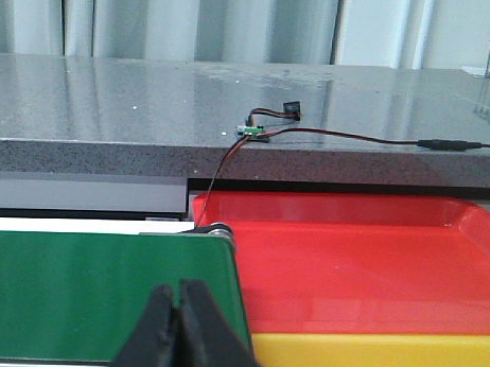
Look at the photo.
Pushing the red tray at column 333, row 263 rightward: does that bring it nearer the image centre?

no

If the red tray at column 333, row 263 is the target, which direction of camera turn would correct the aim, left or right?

right

